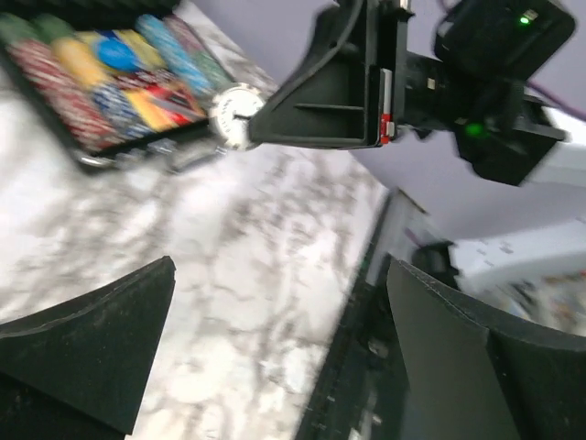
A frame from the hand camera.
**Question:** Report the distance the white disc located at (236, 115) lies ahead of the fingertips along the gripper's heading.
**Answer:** about 108 millimetres

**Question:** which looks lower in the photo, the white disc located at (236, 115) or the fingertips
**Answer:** the fingertips

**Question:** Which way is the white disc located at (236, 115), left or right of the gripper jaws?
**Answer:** left

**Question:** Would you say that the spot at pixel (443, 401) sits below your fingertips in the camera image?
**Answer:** yes

